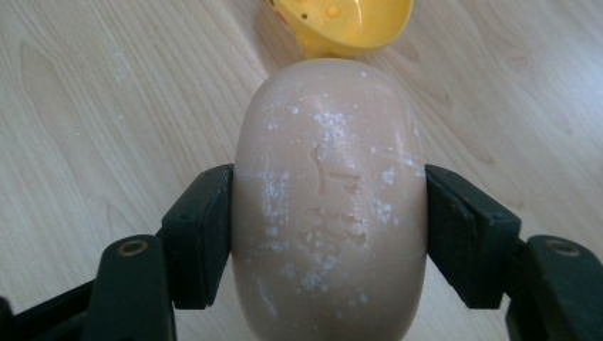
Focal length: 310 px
Which one's further back, the spot at pixel x=295, y=290 or the spot at pixel x=142, y=88? Answer in JSON.

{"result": "spot at pixel x=142, y=88"}

what's the gap in depth from the spot at pixel x=428, y=236 to the spot at pixel x=505, y=179
(in cm) Roughly is fine. Answer in JSON.

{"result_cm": 11}

What's the depth to the spot at pixel x=206, y=127, in cm? Roughly is fine. Answer in JSON.

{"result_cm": 20}

how far away is the spot at pixel x=376, y=193 from the camera in this shot
(in cm) Roughly is fine. Answer in JSON.

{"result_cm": 7}

Is the spot at pixel x=279, y=83 out past 6 centimeters from the camera? Answer in JSON.

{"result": true}

